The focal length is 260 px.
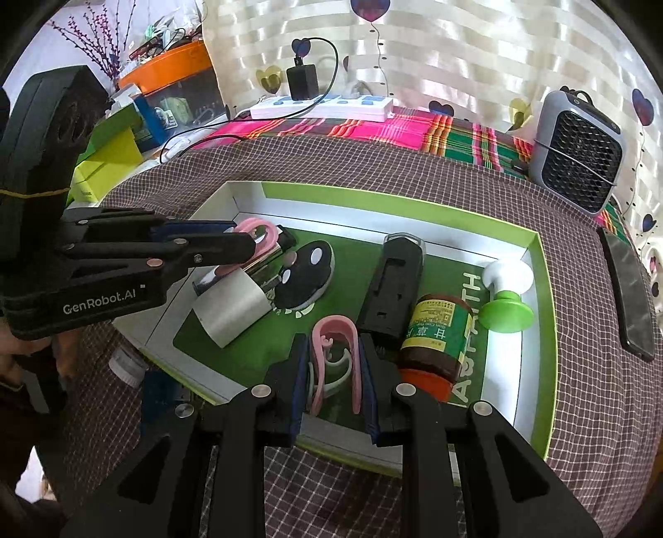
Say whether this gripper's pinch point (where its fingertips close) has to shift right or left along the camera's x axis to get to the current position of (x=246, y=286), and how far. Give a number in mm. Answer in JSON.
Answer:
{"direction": "left", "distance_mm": 48}

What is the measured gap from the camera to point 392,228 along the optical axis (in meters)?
0.17

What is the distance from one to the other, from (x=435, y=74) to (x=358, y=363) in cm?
44.4

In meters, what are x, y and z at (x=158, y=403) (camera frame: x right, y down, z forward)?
(-0.100, 0.074, 0.111)

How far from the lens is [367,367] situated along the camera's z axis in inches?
3.60

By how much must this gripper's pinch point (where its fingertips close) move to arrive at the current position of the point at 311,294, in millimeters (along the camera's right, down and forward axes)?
(-11, -28, 6)

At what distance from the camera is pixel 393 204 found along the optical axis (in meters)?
0.16

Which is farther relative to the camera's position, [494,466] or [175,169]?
[175,169]

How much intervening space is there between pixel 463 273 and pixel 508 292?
0.04 meters

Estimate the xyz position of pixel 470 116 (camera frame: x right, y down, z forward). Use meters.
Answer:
(0.244, -0.279, 0.325)

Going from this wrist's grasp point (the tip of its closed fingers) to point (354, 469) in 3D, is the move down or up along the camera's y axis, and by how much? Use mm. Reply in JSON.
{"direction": "down", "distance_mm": 55}

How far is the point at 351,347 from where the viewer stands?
11.6 centimetres

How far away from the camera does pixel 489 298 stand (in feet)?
0.46

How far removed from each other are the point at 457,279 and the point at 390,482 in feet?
0.41

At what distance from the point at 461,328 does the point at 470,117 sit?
41.8 cm

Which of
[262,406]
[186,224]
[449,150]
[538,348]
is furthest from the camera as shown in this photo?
[449,150]

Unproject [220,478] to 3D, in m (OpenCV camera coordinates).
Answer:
(-0.025, 0.047, 0.041)

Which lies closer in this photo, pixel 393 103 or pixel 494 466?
pixel 494 466

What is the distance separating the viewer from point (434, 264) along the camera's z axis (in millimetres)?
159

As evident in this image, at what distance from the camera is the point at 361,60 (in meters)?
0.32

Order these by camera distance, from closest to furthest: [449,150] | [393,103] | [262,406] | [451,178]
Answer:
[262,406]
[451,178]
[449,150]
[393,103]

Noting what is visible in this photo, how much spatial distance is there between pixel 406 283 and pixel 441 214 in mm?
56

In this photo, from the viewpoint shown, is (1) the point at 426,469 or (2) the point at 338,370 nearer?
(1) the point at 426,469

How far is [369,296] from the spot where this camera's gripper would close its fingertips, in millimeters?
33

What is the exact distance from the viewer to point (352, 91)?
340 millimetres

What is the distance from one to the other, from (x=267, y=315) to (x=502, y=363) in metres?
0.14

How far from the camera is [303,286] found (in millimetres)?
133
